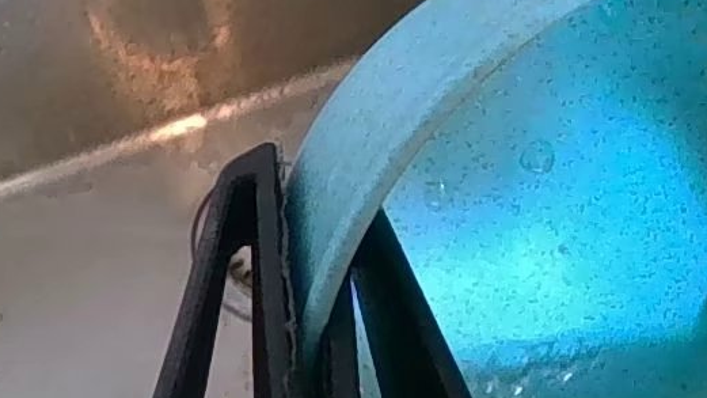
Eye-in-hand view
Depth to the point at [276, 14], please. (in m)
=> The point at [276, 14] sits about 0.541m away.
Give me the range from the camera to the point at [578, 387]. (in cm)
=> It's about 17.1cm away.
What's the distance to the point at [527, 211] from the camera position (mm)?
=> I'd estimate 166mm.
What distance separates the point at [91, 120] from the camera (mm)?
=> I'd say 533mm.
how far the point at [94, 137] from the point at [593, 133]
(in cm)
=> Roughly 43.8cm.
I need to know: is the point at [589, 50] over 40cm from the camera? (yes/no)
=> No.
